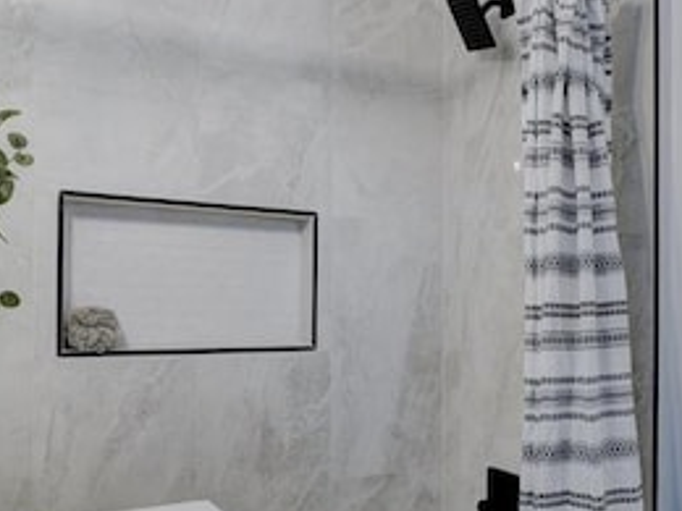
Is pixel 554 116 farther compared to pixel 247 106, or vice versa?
pixel 247 106

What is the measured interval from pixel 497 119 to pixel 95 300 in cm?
127

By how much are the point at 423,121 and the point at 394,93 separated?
0.45 feet

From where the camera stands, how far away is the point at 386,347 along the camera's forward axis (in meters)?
2.38

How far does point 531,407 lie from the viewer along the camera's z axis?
61.0 inches

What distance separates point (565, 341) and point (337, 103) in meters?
1.15

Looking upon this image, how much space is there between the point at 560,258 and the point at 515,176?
66 cm

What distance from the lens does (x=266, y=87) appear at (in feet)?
7.42

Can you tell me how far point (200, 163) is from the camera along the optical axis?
85.3 inches

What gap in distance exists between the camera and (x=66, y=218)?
6.72 ft

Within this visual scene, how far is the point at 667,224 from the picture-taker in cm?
167

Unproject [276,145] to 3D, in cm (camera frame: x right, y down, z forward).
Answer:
(-17, -32, 226)

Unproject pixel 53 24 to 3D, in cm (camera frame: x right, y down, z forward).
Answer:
(-71, -58, 205)

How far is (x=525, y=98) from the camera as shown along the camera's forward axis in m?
1.68

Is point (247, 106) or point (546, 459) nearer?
point (546, 459)

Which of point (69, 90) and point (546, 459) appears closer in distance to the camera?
point (546, 459)

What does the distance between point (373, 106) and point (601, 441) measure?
53.0 inches

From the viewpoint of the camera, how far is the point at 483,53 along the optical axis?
234cm

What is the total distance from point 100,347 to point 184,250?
0.35 metres

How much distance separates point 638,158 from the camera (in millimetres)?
1762

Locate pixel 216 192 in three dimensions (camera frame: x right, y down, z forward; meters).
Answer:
(-0.33, -0.17, 2.18)
